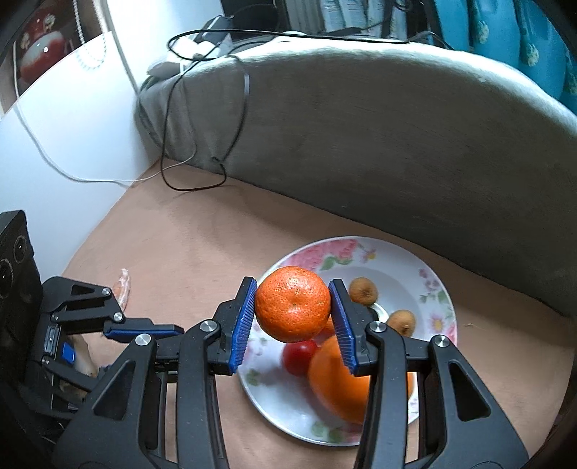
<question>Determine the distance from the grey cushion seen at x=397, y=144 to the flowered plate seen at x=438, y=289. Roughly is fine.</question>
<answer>12 cm</answer>
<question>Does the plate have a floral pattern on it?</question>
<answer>Yes, the plate is decorated with flowers around its rim.</answer>
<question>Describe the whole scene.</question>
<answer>A black gripper with blue pads holds a round orange fruit above a white flowered plate on a tan surface. The plate holds more items, including a round red one, a large orange one and small brown ones. Behind it is a long grey padded shape with black and white cables at its left end, and blue patterned fabric hangs at the upper right.</answer>
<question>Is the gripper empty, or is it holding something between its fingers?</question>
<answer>It is holding a round orange fruit between its fingers.</answer>
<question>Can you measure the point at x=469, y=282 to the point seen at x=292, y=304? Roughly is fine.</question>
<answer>20 cm</answer>
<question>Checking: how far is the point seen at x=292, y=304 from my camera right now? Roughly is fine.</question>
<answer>10 cm</answer>
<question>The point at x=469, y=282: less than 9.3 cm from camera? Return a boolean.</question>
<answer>False</answer>
